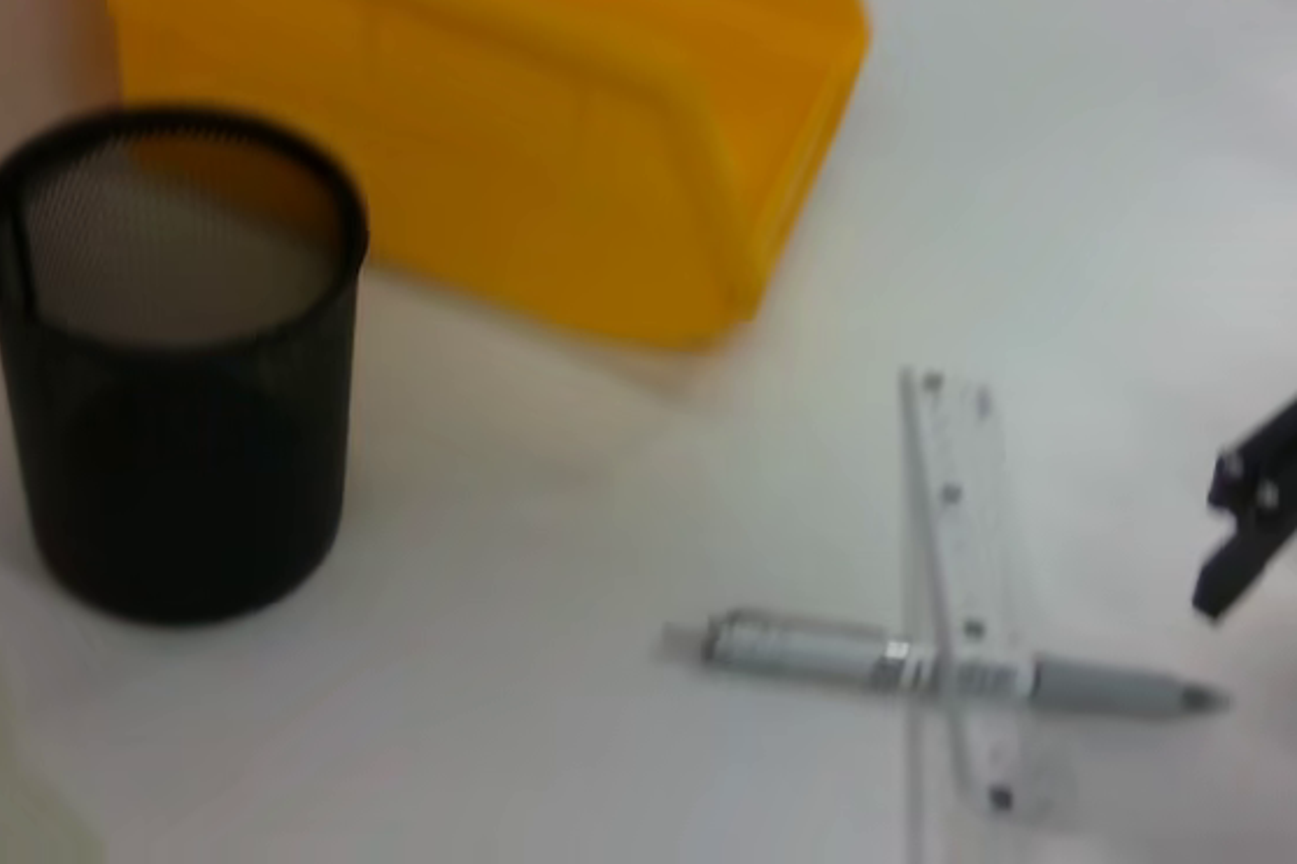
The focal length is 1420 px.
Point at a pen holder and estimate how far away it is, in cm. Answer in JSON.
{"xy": [180, 364], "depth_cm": 28.5}
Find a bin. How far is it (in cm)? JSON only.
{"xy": [483, 50], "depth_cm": 37.7}
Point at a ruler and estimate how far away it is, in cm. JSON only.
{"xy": [960, 539], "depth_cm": 40.4}
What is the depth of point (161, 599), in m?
0.345
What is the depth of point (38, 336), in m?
0.286
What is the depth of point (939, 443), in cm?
43.5
